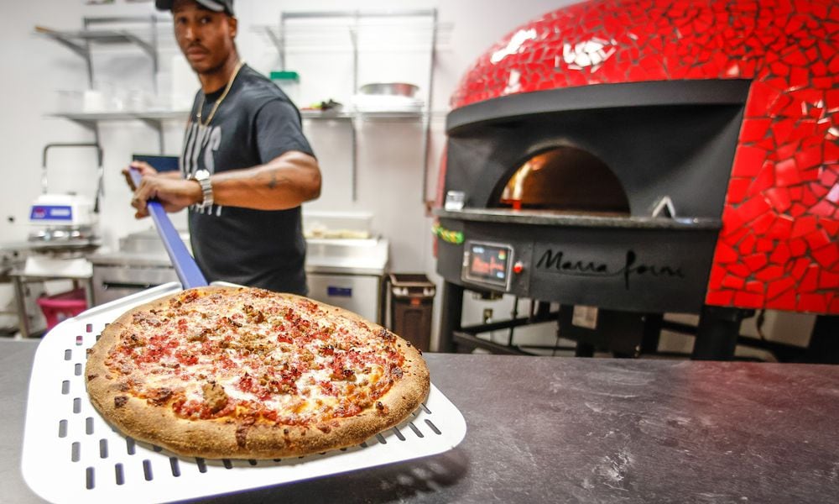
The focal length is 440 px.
Whats the length of the pizza
Report lengths in meters.
=> approx. 0.393 m
Is it the pizza or the gold chain necklace that's farther from the camera?
=> the gold chain necklace
Q: distance between the gold chain necklace at (x=219, y=98) and the pizza at (x=252, y=375)? Report lengths in meters.
=> approx. 1.103 m
